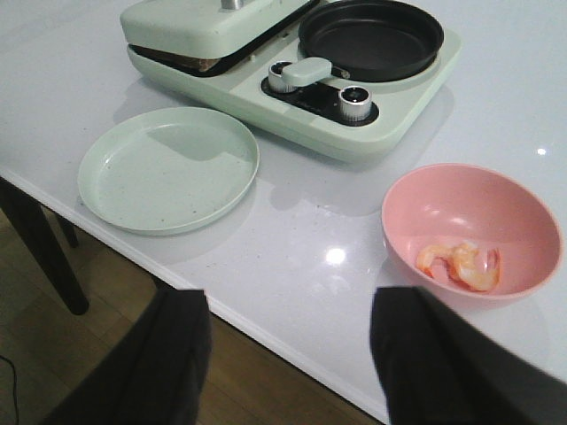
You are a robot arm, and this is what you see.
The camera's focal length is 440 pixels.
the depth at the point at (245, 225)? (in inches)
17
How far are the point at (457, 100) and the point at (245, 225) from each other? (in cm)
32
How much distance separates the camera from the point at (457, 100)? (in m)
0.55
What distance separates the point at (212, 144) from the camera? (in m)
0.49
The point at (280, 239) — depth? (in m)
0.41
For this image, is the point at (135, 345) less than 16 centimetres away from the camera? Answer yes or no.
yes
